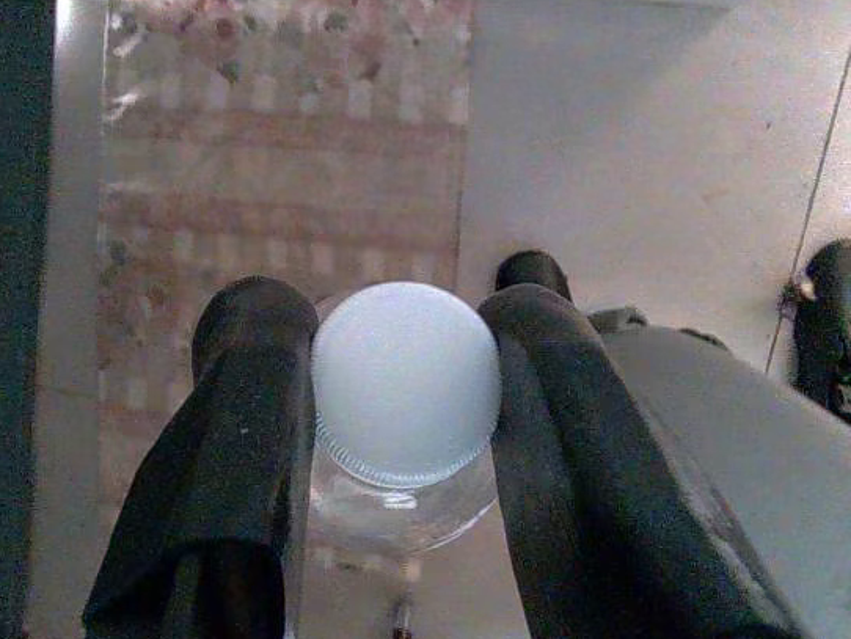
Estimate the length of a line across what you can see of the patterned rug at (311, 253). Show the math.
Actual size ≈ 39.3 cm
Opposite edges: (98, 245), (456, 259)
Size in the image = √((456 − 98)² + (259 − 245)²) = 358 px
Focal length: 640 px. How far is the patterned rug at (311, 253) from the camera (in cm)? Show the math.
Distance = focal length × actual size / size in the image = 640 × 39.3 / 358 = 70.3 cm
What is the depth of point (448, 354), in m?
0.088
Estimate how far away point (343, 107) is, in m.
0.648
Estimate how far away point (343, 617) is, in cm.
72.0
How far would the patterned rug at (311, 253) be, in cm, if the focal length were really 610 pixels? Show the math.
Distance = focal length × actual size / size in the image = 610 × 39.3 / 358 = 67.0 cm
